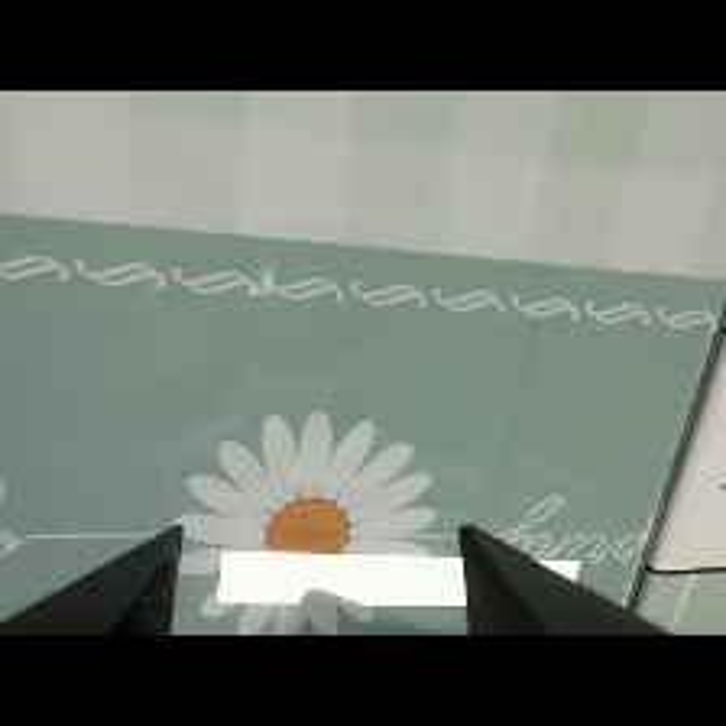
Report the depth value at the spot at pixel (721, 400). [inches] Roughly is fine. roughly 14 in
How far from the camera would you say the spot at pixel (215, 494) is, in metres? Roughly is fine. roughly 0.32 m
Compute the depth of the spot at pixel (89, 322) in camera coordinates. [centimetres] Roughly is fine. roughly 29 cm
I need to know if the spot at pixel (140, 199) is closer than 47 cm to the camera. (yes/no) yes
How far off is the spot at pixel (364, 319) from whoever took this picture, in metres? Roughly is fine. roughly 0.31 m
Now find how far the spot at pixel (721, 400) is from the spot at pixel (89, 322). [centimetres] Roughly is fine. roughly 29 cm
